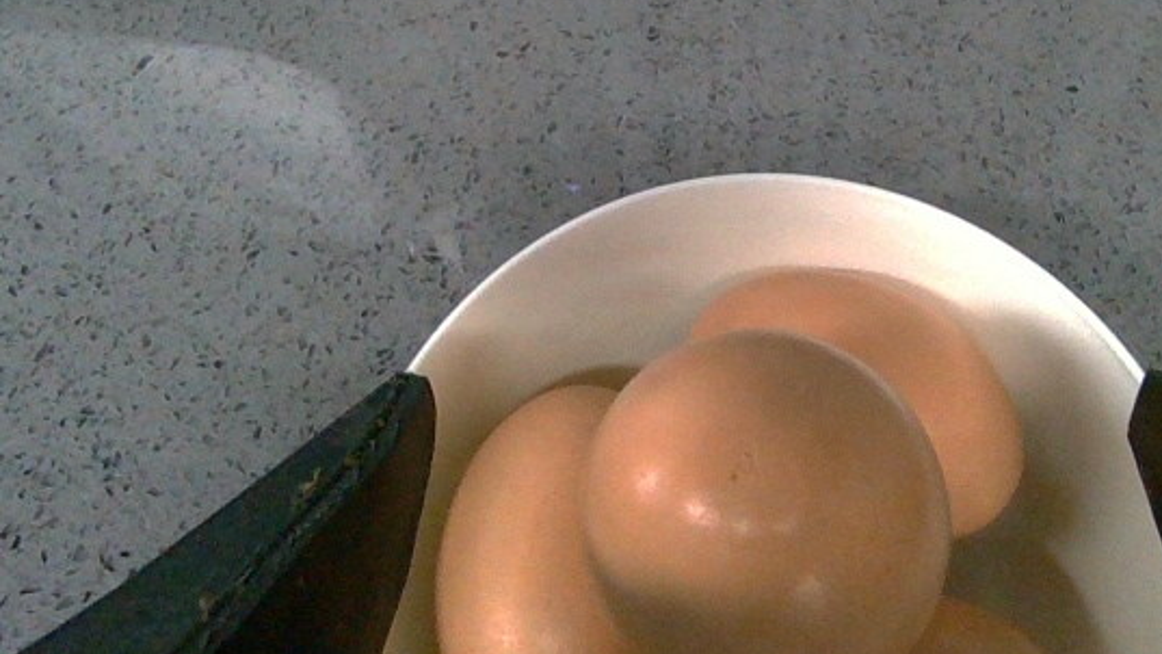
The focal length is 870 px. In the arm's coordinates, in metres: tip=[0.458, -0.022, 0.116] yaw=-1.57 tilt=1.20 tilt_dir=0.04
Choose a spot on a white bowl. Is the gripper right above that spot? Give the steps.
White bowl: at (609, 291)
Spot straight below the gripper: (761, 399)
Error right in the picture ≈ -0.025 m
Error up in the picture ≈ 0.033 m
Picture right, in the arm's axes = (cos(yaw), sin(yaw)) = (cos(-1.57), sin(-1.57)) = (0.001, -1.000)
Picture up, in the arm's axes = (-sin(yaw), cos(yaw)) = (1.000, 0.001)
Move = error right * picture right + error up * picture up = -0.025 * (0.001, -1.000) + 0.033 * (1.000, 0.001) = (0.033, 0.025) m
Goal = tip + move = (0.458, -0.022) + (0.033, 0.025) = (0.491, 0.003) m
Distance to move = sqrt(0.033^2 + 0.025^2) = 0.041 m
Lined up (within 0.02 m)? 0.041 >= 0.02, so no
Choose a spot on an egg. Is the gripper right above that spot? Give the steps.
Egg: at (767, 529)
Spot straight below the gripper: (761, 399)
Error right in the picture ≈ 0.000 m
Error up in the picture ≈ -0.019 m
Picture right, in the arm's axes = (cos(yaw), sin(yaw)) = (cos(-1.57), sin(-1.57)) = (0.001, -1.000)
Picture up, in the arm's axes = (-sin(yaw), cos(yaw)) = (1.000, 0.001)
Move = error right * picture right + error up * picture up = 0.000 * (0.001, -1.000) + (-0.019) * (1.000, 0.001) = (-0.019, 0.000) m
Goal = tip + move = (0.458, -0.022) + (-0.019, 0.000) = (0.439, -0.022) m
Distance to move = sqrt((-0.019)^2 + 0.000^2) = 0.019 m
Lined up (within 0.02 m)? 0.019 < 0.02, so yes
